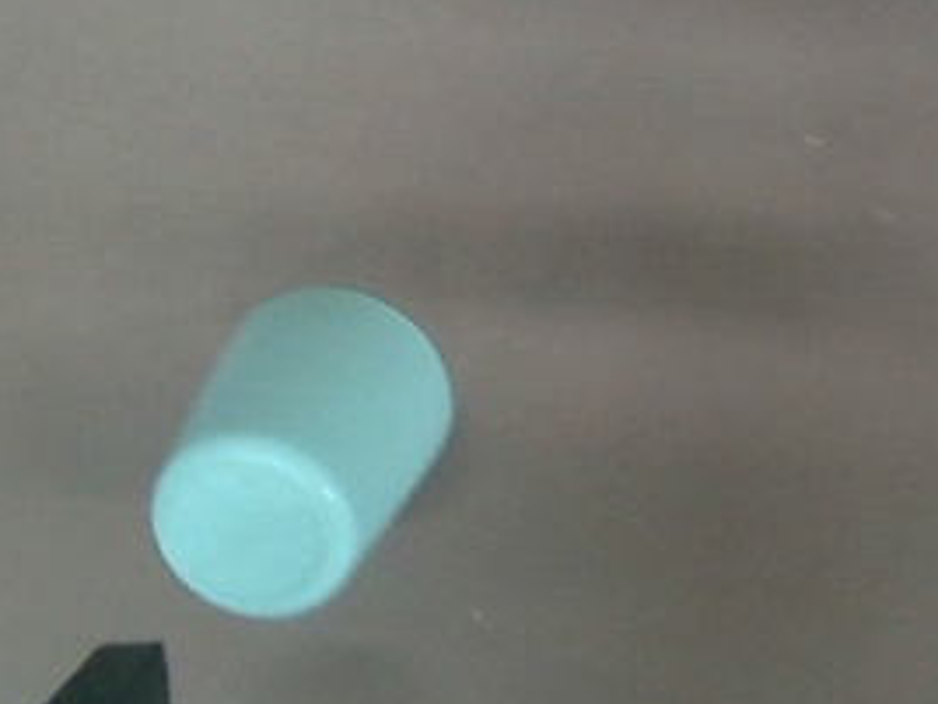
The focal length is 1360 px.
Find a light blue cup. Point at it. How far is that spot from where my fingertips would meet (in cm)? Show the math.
Where the fingertips would meet: pixel (584, 684), depth: about 16.4 cm
Light blue cup: pixel (320, 429), depth: about 37.0 cm
Forward = object depth - fingertip depth = 37.0 - 16.4 = 20.6 cm
Right of the fingertips: about -8.6 cm
Down from the fingertips: about 0.5 cm
Distance = sqrt(forward^2 + right^2 + down^2) = sqrt(20.6^2 + (-8.6)^2 + 0.5^2) = 22.3 cm
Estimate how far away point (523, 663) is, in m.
0.471
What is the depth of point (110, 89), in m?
0.411
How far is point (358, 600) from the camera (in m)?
0.466
